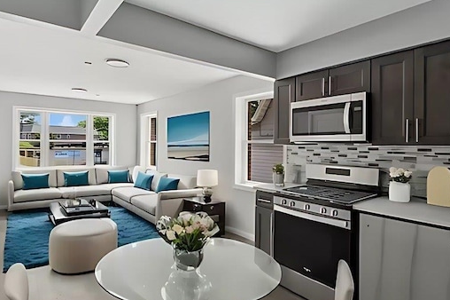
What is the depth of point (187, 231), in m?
1.297
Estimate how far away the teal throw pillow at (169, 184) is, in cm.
463.3
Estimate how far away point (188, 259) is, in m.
1.333
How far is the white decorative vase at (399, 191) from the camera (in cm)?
186.5
